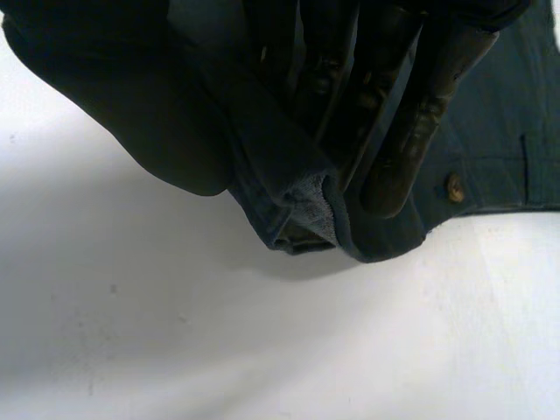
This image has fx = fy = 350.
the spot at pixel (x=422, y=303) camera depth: 20.4 cm
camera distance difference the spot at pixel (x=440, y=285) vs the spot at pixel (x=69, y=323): 8.0 cm
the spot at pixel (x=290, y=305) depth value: 16.9 cm
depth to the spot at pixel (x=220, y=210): 16.4 cm
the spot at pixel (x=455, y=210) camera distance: 23.0 cm
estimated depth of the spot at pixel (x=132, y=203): 15.0 cm
